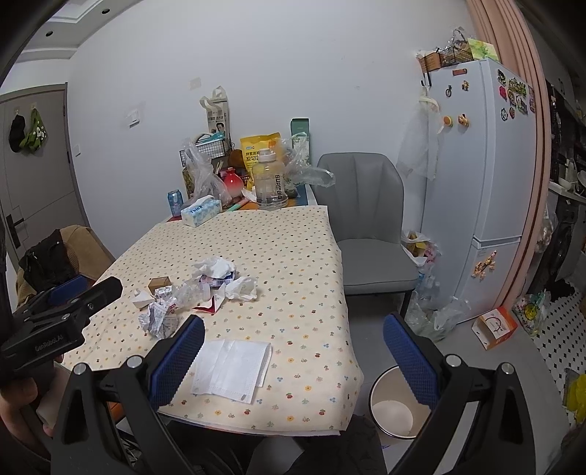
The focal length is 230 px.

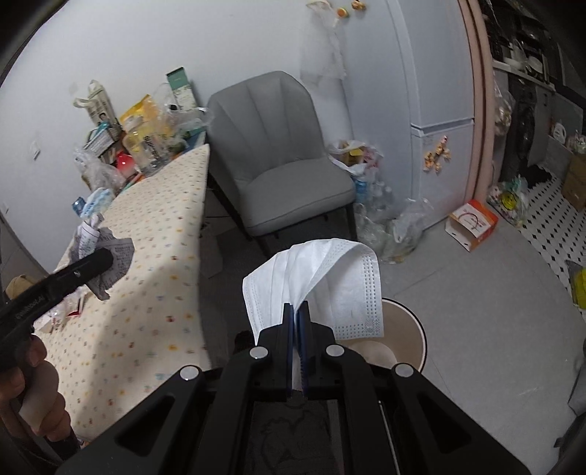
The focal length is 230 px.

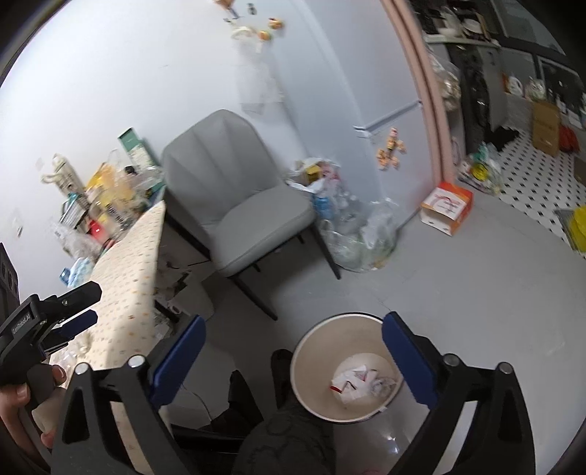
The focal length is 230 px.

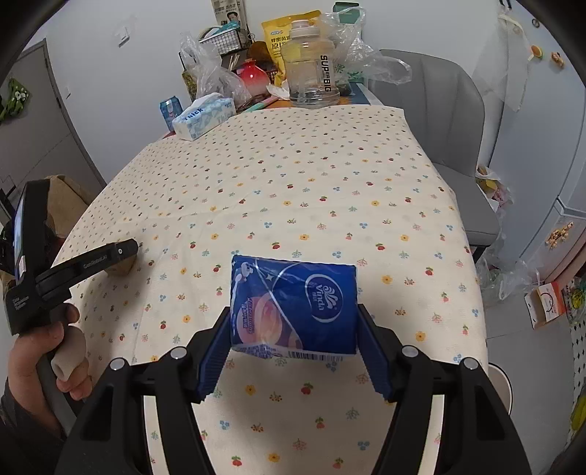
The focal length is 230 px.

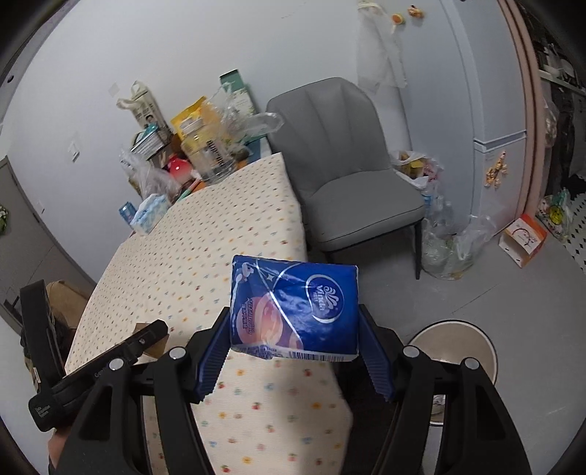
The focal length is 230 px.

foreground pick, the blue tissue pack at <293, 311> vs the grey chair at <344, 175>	the blue tissue pack
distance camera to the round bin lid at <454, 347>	0.44 m
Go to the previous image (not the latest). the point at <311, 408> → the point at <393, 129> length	0.42 m
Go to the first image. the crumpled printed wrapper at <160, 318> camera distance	0.31 m
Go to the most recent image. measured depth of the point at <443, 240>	0.83 m
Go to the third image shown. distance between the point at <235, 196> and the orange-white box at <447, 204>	1.06 m
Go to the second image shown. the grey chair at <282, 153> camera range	1.00 m
